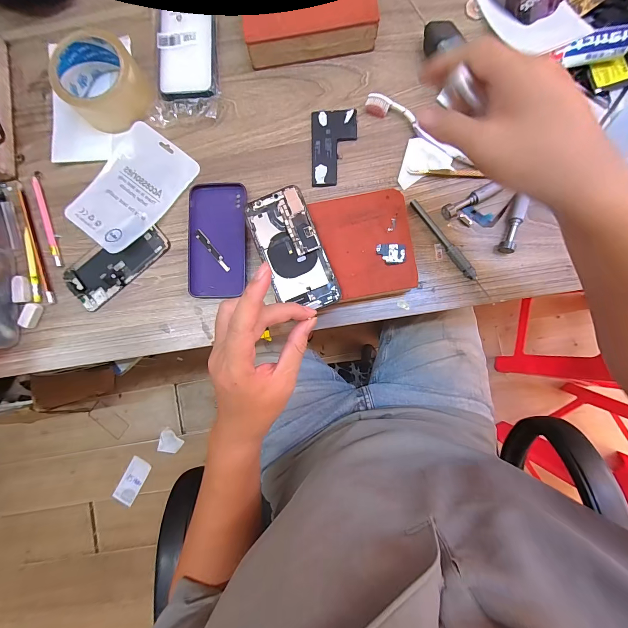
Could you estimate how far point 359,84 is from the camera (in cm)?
38.9

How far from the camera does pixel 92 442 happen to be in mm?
1181

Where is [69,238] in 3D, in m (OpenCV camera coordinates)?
(-0.321, -0.099, 0.399)

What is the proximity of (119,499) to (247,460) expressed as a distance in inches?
45.23

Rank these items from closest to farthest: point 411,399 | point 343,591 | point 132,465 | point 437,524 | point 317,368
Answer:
point 343,591 → point 437,524 → point 411,399 → point 317,368 → point 132,465

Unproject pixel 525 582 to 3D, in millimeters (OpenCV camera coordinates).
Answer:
(125, 159, 180)

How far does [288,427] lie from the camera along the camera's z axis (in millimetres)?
500

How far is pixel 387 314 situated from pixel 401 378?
0.207 m

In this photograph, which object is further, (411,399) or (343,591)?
(411,399)

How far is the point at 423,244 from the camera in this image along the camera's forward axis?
374 mm

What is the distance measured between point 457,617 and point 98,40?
639mm

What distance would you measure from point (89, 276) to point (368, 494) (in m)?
0.416

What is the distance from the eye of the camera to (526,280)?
36.4cm

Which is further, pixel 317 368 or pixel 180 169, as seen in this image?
pixel 317 368

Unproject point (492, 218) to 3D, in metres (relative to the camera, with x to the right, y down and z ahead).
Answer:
(0.217, -0.116, 0.368)

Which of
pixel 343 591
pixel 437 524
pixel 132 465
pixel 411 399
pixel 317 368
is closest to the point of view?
pixel 343 591

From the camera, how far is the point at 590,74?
36.1cm

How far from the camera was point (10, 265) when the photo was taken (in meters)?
0.390

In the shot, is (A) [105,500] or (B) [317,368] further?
(A) [105,500]

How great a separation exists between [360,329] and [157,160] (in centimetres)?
78.9

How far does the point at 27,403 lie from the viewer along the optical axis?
0.881 metres

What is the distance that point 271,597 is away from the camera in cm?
21.1

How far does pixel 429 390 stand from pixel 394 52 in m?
0.484
